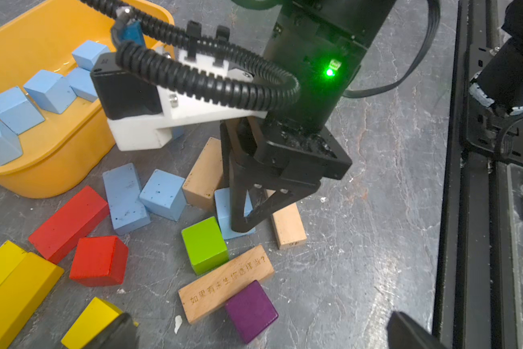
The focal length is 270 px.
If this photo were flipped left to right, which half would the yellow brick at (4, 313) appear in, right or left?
right
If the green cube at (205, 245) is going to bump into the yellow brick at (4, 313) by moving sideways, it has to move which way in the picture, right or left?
left
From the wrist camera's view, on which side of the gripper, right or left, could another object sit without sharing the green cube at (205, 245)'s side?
right
